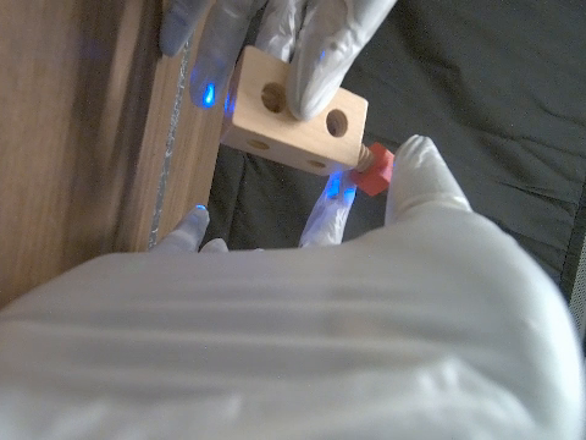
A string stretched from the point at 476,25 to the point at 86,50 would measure 0.76 metres.
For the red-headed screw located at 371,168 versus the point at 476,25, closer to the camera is the red-headed screw located at 371,168.
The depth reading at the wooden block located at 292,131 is 0.11 metres.
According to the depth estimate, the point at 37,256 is 0.11 metres from the camera.
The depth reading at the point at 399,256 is 0.07 metres.
